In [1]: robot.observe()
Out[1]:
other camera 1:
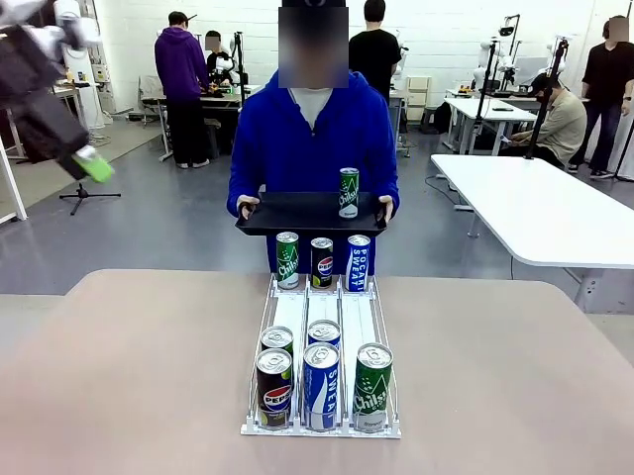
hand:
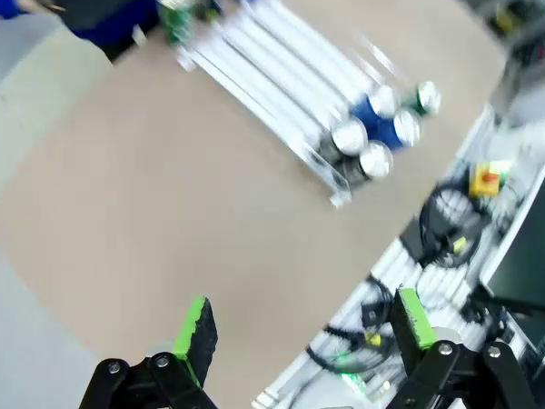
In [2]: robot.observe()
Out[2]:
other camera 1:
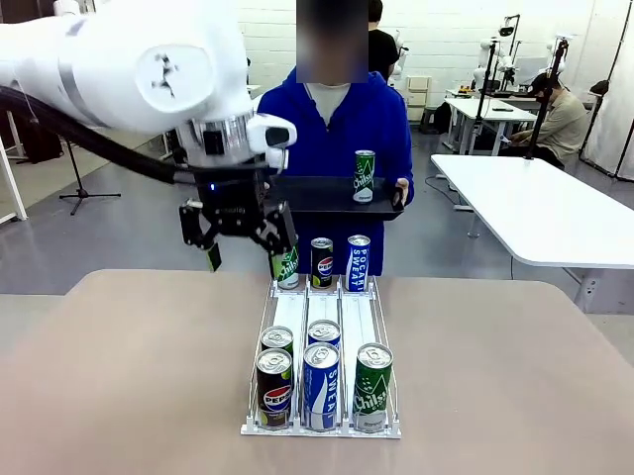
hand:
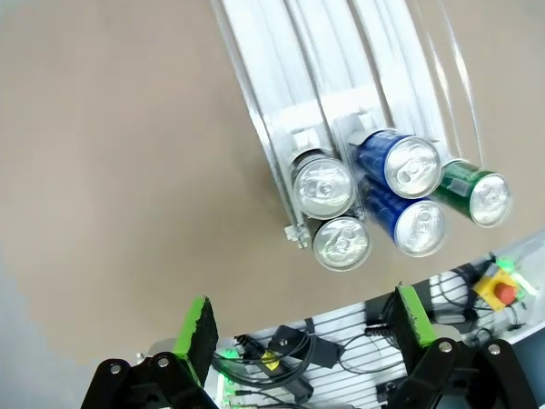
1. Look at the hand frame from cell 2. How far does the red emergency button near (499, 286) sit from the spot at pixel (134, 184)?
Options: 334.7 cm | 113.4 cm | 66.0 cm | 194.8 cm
66.0 cm
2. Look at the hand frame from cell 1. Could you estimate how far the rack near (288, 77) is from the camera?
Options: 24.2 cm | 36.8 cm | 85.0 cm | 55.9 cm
55.9 cm
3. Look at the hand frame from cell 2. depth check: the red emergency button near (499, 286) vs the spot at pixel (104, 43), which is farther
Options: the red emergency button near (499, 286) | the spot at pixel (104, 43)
the red emergency button near (499, 286)
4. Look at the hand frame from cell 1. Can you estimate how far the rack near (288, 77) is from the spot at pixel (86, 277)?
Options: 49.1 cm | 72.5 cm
49.1 cm
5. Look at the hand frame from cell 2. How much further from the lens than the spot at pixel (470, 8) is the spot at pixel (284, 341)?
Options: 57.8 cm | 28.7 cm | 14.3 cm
28.7 cm
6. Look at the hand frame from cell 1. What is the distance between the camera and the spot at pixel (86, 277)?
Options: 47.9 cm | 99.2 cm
47.9 cm
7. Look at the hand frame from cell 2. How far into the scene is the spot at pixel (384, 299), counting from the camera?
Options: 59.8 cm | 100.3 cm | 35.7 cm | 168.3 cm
59.8 cm
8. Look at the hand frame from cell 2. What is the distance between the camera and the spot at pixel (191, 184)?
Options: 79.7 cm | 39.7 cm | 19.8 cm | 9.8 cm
39.7 cm
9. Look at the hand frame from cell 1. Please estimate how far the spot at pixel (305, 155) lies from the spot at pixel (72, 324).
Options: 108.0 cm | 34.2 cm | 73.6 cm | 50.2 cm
50.2 cm
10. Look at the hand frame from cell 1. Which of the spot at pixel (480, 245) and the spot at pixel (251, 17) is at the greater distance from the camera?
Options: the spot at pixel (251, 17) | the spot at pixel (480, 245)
the spot at pixel (480, 245)
